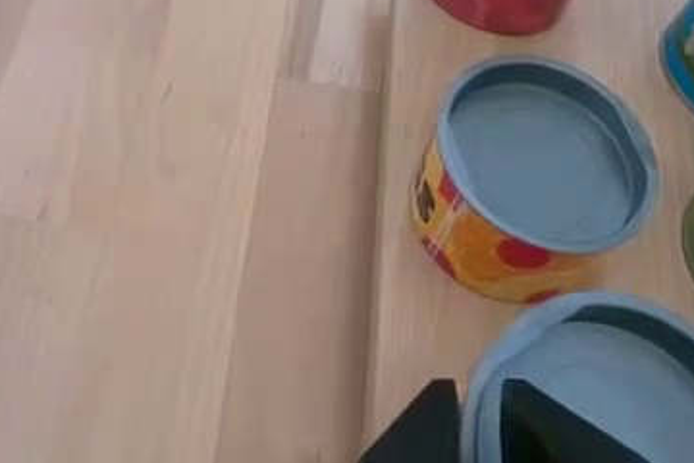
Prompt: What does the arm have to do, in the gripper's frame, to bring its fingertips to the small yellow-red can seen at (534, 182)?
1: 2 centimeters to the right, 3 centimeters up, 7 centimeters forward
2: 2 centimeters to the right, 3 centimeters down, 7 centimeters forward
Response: 1

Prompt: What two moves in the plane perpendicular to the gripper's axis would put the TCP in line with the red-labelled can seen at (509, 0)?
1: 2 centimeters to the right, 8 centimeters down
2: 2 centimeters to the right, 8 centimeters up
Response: 2

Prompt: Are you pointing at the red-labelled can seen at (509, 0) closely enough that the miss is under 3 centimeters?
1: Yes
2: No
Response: 2

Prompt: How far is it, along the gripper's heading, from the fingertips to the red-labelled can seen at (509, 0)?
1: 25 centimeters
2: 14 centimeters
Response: 2

